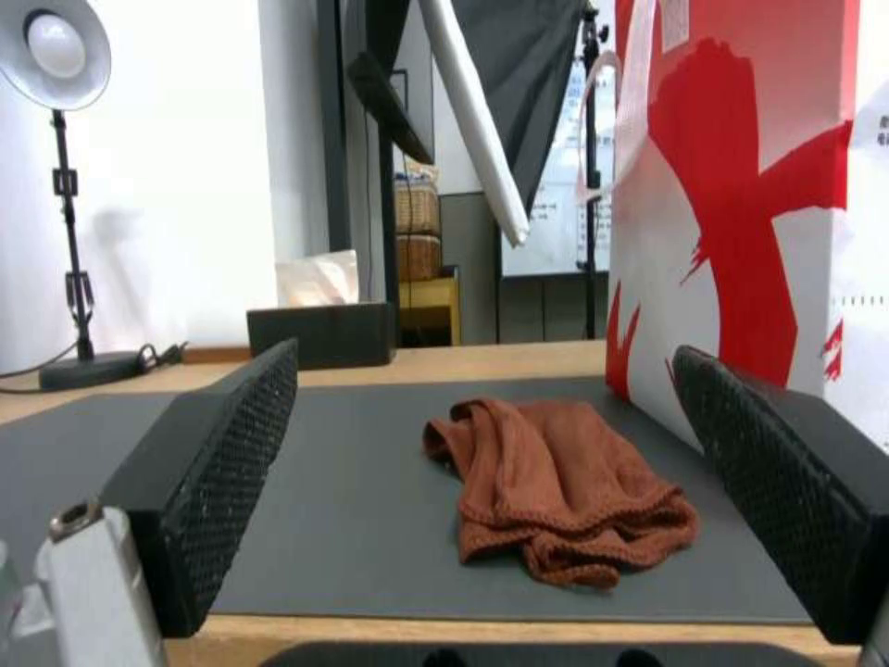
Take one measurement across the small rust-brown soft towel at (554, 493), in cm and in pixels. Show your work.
Physical size ≈ 12.0 cm
Endpoints: (463, 491), (683, 497)
Size in the image = √((683 - 463)² + (497 - 491)²) = 220 px
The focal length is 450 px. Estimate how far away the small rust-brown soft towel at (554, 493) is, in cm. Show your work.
Distance = focal length · physical size / size in the image = 450 · 12.0 / 220 = 24.5 cm
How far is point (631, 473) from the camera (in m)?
0.25
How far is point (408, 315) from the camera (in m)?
2.44
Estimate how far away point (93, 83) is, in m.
0.65
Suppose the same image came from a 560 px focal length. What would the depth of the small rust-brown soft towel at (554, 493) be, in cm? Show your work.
Distance = focal length · physical size / size in the image = 560 · 12.0 / 220 = 30.5 cm
